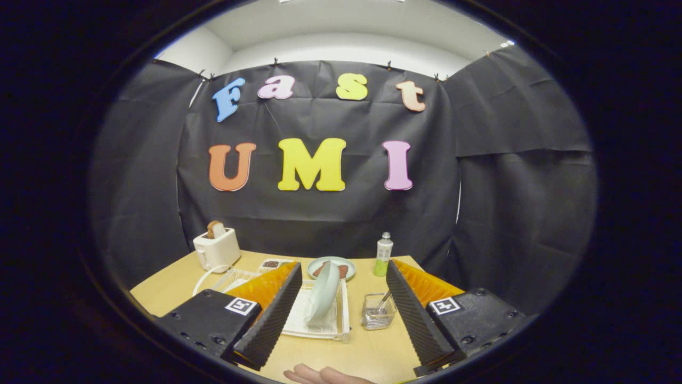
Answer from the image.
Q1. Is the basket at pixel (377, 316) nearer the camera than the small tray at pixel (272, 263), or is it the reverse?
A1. The basket.

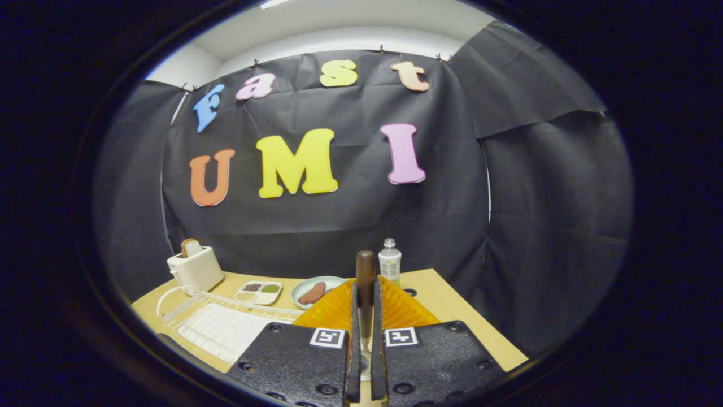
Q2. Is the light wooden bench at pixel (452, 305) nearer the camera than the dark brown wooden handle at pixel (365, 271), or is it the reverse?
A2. The dark brown wooden handle.

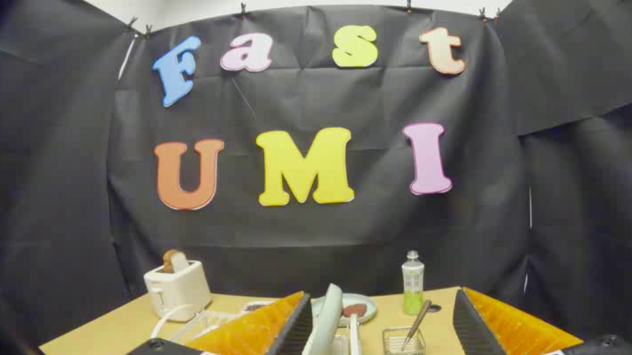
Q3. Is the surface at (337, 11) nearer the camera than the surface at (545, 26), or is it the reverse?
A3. The surface at (545, 26).

